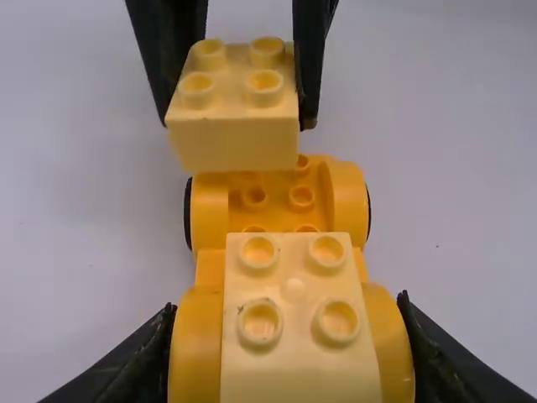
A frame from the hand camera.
What width must the gripper clear to close on the yellow block at <236, 147>? Use cm.
Answer: 3.2
Please estimate how far the car at <209, 214> lies from the yellow block at <236, 147>. Use cm.
Answer: 2.2
Can you tell me whether the car at <209, 214> or the mounted block at <294, 290> is closer to the camera?
Answer: mounted block
